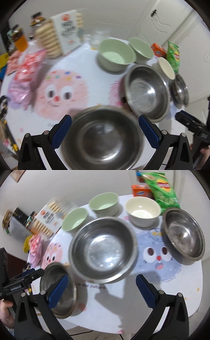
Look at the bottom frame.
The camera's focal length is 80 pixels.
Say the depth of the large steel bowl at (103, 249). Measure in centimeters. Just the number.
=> 24.9
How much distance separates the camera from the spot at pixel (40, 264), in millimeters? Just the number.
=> 344
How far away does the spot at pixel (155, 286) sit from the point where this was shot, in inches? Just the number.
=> 6.3
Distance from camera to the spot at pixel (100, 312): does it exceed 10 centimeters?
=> Yep.
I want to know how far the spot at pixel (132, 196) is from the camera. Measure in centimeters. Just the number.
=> 30.0
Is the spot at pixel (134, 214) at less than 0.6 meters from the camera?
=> Yep.
